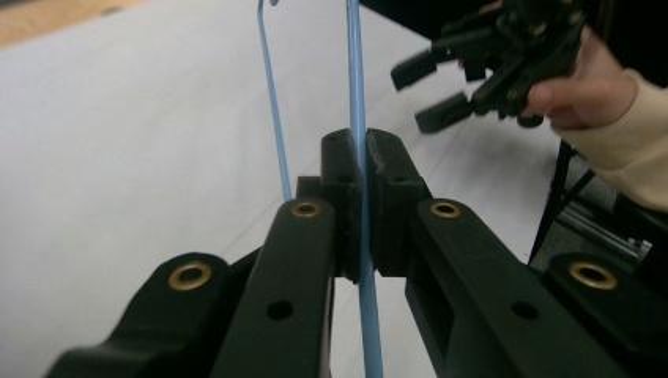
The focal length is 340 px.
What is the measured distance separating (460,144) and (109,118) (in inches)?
13.24

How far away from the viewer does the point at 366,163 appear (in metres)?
0.107

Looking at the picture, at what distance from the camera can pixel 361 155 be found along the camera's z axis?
4.26 inches

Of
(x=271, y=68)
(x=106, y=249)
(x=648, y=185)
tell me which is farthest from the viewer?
(x=271, y=68)

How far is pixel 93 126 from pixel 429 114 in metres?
0.276

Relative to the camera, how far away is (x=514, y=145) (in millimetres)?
377

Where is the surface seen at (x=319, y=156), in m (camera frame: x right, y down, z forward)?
(-0.014, -0.030, 0.316)

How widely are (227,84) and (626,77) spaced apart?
13.65 inches

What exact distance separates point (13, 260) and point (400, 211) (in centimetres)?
25.8

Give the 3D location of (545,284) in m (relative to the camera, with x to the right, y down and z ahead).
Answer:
(0.040, 0.018, 0.064)

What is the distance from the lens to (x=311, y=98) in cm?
36.0

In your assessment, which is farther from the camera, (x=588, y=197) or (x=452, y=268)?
(x=588, y=197)

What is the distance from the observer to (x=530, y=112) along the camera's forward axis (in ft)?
0.848

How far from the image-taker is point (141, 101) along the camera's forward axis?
12.32 inches

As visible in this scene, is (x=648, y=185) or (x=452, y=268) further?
(x=648, y=185)

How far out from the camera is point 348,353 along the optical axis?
0.222 m

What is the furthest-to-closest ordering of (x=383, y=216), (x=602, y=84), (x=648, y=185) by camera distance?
(x=648, y=185) → (x=602, y=84) → (x=383, y=216)

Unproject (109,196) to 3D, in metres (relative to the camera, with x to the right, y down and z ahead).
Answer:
(-0.168, 0.005, 0.254)

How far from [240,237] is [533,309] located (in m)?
0.226

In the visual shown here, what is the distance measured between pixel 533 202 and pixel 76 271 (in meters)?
0.381

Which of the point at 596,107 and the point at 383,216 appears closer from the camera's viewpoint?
the point at 383,216

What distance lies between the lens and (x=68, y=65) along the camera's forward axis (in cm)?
32.2

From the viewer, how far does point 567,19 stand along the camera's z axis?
0.792ft
